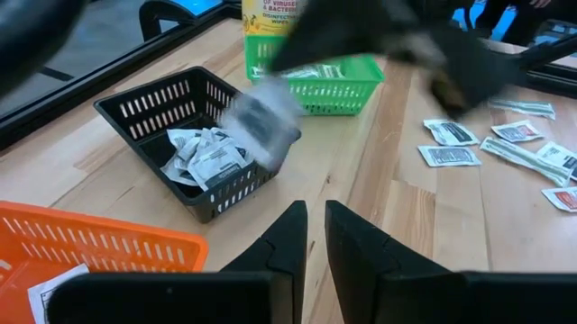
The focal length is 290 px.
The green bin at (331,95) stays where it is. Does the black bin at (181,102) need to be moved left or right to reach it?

right

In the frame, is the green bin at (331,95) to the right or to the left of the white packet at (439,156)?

left

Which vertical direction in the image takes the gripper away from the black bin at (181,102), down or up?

down

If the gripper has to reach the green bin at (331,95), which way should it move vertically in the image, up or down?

up

